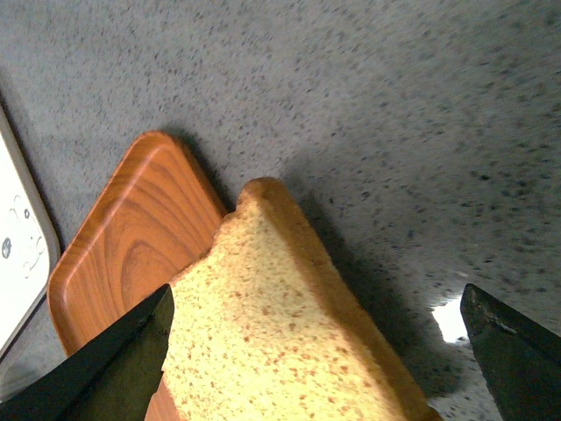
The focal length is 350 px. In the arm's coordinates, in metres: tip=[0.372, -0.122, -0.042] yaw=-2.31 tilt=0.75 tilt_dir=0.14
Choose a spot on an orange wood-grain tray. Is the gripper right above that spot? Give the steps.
Orange wood-grain tray: at (154, 218)
Spot straight below the gripper: (374, 262)
Offset right in the image ≈ -0.135 m
Offset up in the image ≈ 0.011 m
Image right, in the arm's axes = (cos(yaw), sin(yaw)) = (cos(-2.31), sin(-2.31)) = (-0.674, -0.739)
Image up, in the arm's axes = (-sin(yaw), cos(yaw)) = (0.739, -0.674)
Move = offset right × image right + offset up × image up = -0.135 × (-0.674, -0.739) + 0.011 × (0.739, -0.674) = (0.099, 0.092) m
Goal = tip + move = (0.372, -0.122) + (0.099, 0.092) = (0.471, -0.030) m
Distance to move = √(0.099² + 0.092²) = 0.135 m
Lined up (within 0.02 m)? 0.135 ≥ 0.02, so no
